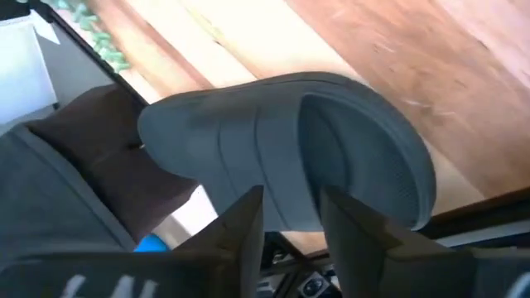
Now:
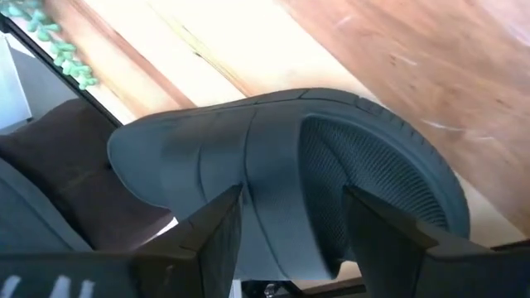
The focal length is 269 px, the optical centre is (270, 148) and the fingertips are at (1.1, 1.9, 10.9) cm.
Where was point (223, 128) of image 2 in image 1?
[237, 105]
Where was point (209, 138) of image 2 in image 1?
[226, 115]
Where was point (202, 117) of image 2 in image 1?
[220, 96]
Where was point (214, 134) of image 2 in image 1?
[230, 111]
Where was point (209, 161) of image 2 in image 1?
[227, 135]
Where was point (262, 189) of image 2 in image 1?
[270, 158]
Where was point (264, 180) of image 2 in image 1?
[272, 150]
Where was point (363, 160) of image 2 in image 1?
[353, 134]
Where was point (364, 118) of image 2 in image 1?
[353, 97]
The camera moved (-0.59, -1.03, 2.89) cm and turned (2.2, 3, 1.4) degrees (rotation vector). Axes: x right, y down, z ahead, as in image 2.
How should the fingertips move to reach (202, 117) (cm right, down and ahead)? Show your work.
Same point in image 1: (220, 96)
Lens distortion: small
With the camera's turn undone = (220, 96) rotated by (-2.2, -3, -1.4) degrees = (205, 108)
Shift in y = 108 - 117 = -9 px, too small to triangulate
Estimated depth ≈ 16.4 cm
Right of the camera = (x - centre x) × depth / focal length = (202 - 270) × 16.4 / 269 = -4.1 cm
Down from the camera = (y - centre y) × depth / focal length = (117 - 148) × 16.4 / 269 = -1.9 cm
Offset = (right, down, depth) - fingertips = (-4.1, -1.9, 16.4) - (1.1, 1.9, 10.9) = (-5.2, -3.8, 5.5) cm
Is that point where the fingertips would close? no
